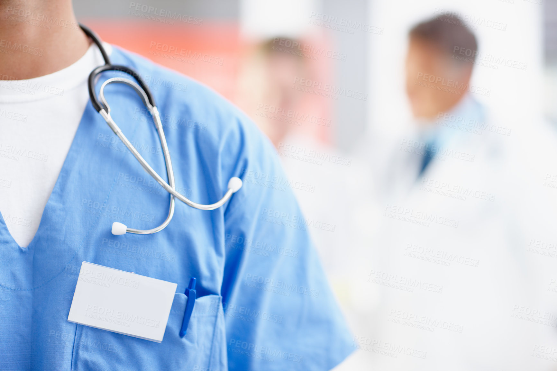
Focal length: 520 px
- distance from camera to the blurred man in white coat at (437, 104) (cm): 116.2
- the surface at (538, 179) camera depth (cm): 101.1
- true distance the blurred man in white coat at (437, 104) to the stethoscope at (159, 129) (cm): 81.1
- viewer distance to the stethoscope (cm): 51.4
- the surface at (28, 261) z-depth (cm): 46.7
